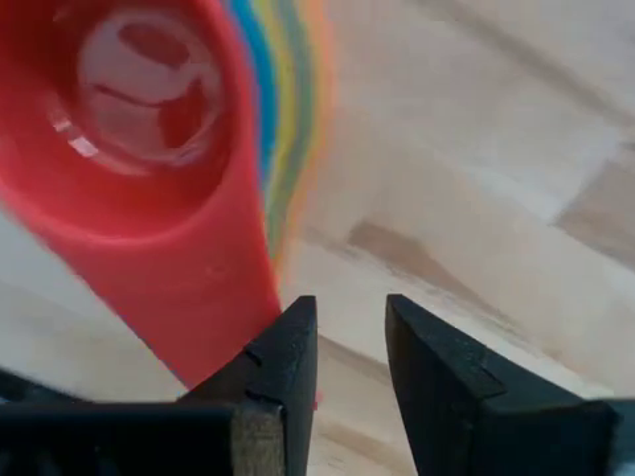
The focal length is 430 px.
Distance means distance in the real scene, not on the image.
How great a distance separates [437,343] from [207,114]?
0.10 m

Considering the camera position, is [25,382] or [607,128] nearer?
[607,128]

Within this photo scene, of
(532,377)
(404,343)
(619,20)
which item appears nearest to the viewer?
(532,377)

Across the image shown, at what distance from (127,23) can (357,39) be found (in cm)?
7.0

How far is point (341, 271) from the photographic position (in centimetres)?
17.2

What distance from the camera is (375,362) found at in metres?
0.19

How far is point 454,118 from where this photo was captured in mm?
144

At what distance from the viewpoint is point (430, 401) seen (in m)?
0.08

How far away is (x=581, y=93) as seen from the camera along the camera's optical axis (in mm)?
139

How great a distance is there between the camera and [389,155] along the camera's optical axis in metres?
0.15

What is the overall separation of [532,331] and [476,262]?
0.143 ft

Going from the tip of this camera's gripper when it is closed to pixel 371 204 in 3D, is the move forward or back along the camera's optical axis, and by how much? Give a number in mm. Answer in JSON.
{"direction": "forward", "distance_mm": 50}

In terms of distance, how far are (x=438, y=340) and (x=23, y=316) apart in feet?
0.62

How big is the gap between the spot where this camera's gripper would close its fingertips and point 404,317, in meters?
0.02

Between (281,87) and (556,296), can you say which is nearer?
(281,87)

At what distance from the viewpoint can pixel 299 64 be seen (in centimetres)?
13.8

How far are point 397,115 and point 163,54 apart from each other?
0.254 feet

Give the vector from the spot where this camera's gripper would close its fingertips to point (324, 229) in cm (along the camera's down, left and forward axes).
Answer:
(-2.2, 0.7, 5.5)

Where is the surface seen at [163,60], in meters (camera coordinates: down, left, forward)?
(-0.056, 0.048, 0.133)

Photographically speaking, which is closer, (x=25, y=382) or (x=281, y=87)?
(x=281, y=87)

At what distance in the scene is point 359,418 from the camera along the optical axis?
208 mm

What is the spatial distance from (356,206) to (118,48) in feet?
0.31

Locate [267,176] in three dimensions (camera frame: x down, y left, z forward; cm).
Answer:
(-2.2, 1.8, 15.5)

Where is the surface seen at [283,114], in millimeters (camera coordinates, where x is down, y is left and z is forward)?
(-42, 11, 145)

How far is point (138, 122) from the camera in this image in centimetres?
13.9

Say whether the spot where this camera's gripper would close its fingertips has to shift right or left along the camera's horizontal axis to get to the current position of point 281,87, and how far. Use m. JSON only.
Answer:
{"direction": "left", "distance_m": 0.022}

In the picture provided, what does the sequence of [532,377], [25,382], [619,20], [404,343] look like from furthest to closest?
[25,382], [619,20], [404,343], [532,377]
